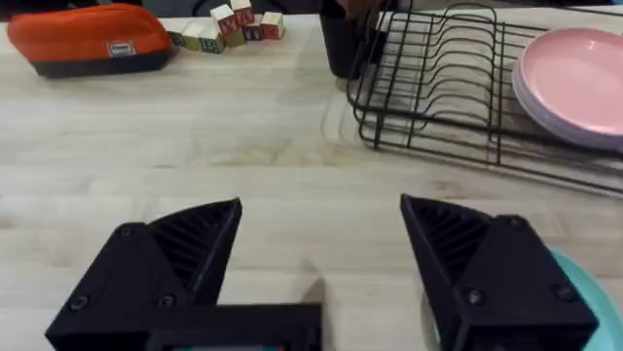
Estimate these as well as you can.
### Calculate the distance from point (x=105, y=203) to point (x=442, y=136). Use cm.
about 44.9 cm

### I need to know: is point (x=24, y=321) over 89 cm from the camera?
no

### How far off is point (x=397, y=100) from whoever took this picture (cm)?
about 51.1 cm

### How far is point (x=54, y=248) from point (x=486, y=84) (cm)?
about 61.3 cm

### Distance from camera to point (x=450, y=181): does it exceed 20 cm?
yes

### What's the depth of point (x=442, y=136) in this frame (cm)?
about 47.8 cm

